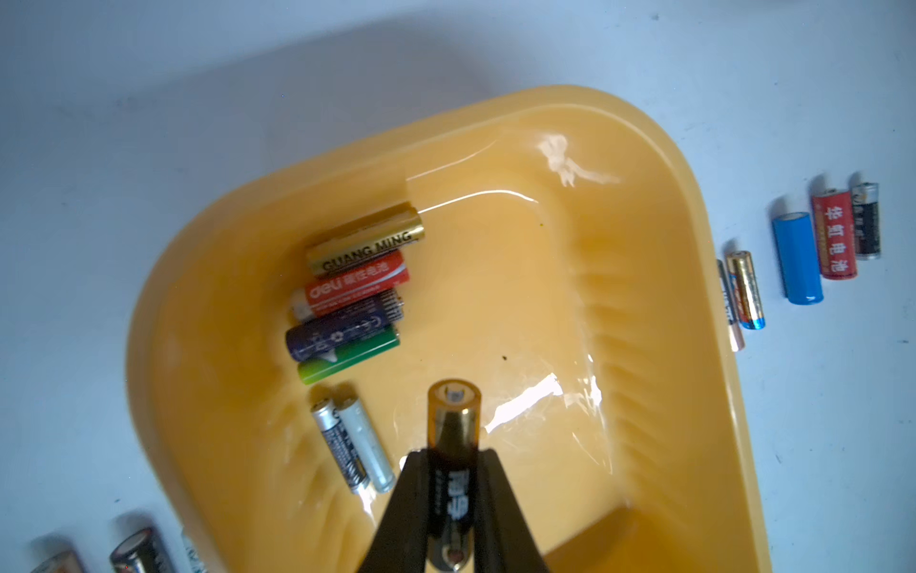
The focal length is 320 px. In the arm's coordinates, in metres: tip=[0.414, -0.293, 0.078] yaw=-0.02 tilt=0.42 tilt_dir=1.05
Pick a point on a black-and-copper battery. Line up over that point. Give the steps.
Black-and-copper battery: pixel (453, 416)
Where the gripper would land: (454, 463)
Offset right in the image ≈ -0.003 m
Offset up in the image ≈ 0.022 m
Image right, in the arm's axes = (cos(yaw), sin(yaw)) = (cos(-0.02), sin(-0.02)) = (1.000, -0.020)
Image up, in the arm's axes = (-sin(yaw), cos(yaw)) = (0.020, 1.000)
Move = offset right × image right + offset up × image up = -0.003 × (1.000, -0.020) + 0.022 × (0.020, 1.000) = (-0.003, 0.022) m
Target = tip + move = (0.414, -0.293) + (-0.003, 0.022) = (0.411, -0.271) m
Length of the move = √((-0.003)² + 0.022²) = 0.022 m
Already lined up (within 0.02 m)? 0.022 ≥ 0.02, so no
